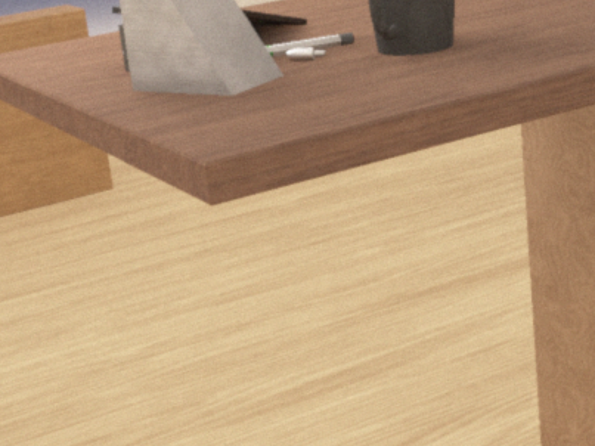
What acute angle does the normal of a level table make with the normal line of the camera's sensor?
~72 deg.
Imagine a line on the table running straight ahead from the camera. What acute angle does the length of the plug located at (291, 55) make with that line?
~74 deg.
